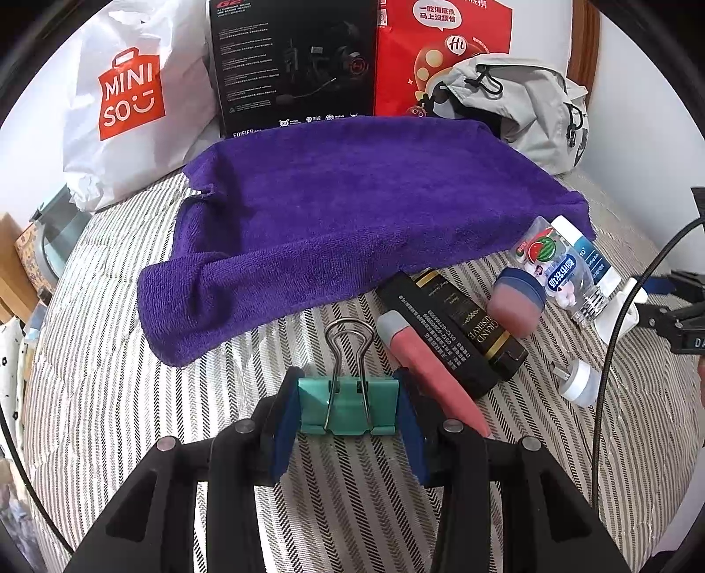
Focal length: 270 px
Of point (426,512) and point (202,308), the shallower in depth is point (426,512).
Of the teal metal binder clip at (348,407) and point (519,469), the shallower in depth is point (519,469).
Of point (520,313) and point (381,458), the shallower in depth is point (381,458).
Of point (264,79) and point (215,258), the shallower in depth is point (215,258).
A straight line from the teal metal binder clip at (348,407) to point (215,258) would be 9.5cm long.
